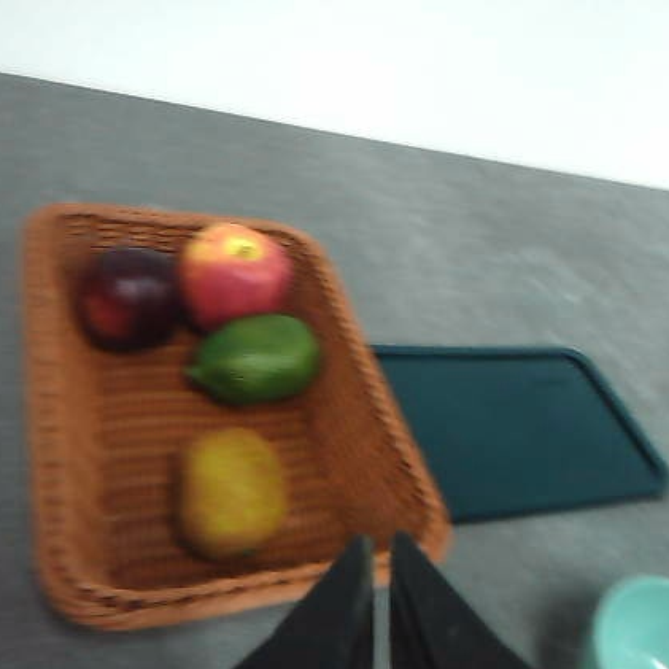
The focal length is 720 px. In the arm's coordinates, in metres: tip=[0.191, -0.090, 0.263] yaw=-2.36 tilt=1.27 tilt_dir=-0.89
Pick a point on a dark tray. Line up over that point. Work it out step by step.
Dark tray: pixel (517, 429)
Where the gripper would land: below the picture
Error right in the picture ≈ 0.181 m
Error up in the picture ≈ 0.330 m
Picture right, in the arm's axes = (cos(yaw), sin(yaw)) = (cos(-2.36), sin(-2.36)) = (-0.710, -0.704)
Picture up, in the arm's axes = (-sin(yaw), cos(yaw)) = (0.704, -0.710)
Move = error right * picture right + error up * picture up = 0.181 * (-0.710, -0.704) + 0.330 * (0.704, -0.710) = (0.104, -0.362) m
Target = tip + move = (0.191, -0.090) + (0.104, -0.362) = (0.295, -0.452) m
Distance to move = sqrt(0.104^2 + (-0.362)^2) = 0.377 m
Lined up before the move (within 0.02 m)? 0.377 >= 0.02, so no
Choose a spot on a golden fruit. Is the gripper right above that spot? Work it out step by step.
Golden fruit: pixel (229, 493)
Where the gripper would land: below the picture
Error right in the picture ≈ -0.022 m
Error up in the picture ≈ 0.168 m
Picture right, in the arm's axes = (cos(yaw), sin(yaw)) = (cos(-2.36), sin(-2.36)) = (-0.710, -0.704)
Picture up, in the arm's axes = (-sin(yaw), cos(yaw)) = (0.704, -0.710)
Move = error right * picture right + error up * picture up = -0.022 * (-0.710, -0.704) + 0.168 * (0.704, -0.710) = (0.134, -0.104) m
Target = tip + move = (0.191, -0.090) + (0.134, -0.104) = (0.325, -0.194) m
Distance to move = sqrt(0.134^2 + (-0.104)^2) = 0.170 m
Lined up (within 0.02 m)? 0.170 >= 0.02, so no
